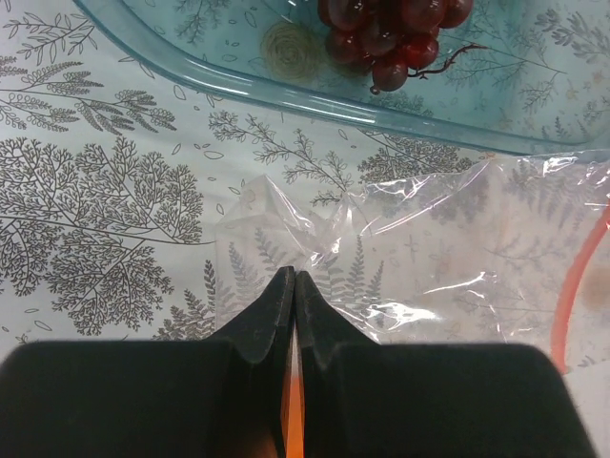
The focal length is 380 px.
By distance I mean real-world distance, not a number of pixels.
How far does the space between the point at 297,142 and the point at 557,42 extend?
261 mm

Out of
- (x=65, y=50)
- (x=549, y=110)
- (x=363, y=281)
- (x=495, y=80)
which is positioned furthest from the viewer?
(x=549, y=110)

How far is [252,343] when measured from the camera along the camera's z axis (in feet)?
0.250

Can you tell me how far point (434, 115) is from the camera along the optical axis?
277 mm

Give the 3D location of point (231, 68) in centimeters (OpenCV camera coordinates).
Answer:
(-3.9, -9.7, 22.0)

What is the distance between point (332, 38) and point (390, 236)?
127 millimetres

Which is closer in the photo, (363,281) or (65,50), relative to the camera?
(65,50)

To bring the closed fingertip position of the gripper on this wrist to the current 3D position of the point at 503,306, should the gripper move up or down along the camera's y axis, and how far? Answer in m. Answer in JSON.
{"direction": "down", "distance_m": 0.036}

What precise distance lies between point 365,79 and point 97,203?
18.5cm

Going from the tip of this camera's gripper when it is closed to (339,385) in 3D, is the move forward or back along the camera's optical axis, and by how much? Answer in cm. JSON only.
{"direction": "back", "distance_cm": 11.6}

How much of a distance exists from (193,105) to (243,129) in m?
0.031

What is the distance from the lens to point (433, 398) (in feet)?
0.100

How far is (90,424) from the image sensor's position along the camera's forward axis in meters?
0.029

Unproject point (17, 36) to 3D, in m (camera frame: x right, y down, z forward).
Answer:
(-0.138, -0.096, 0.182)

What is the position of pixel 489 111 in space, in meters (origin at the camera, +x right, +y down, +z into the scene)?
(0.153, -0.097, 0.296)

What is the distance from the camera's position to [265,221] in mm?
234

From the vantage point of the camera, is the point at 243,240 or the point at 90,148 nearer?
the point at 90,148

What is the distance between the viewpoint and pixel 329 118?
24.6cm

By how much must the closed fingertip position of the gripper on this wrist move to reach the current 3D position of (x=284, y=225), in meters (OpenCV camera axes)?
(-0.007, -0.022, 0.085)

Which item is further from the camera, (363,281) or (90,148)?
(363,281)

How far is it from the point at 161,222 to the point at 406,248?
0.523 feet

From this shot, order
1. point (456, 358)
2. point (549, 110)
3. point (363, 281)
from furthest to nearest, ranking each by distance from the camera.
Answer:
1. point (549, 110)
2. point (363, 281)
3. point (456, 358)

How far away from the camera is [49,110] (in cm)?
18.8

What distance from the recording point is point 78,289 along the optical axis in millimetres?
199

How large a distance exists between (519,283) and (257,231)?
7.78 inches

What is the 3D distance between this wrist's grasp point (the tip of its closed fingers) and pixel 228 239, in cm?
8.9

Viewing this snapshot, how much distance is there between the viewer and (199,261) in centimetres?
22.2
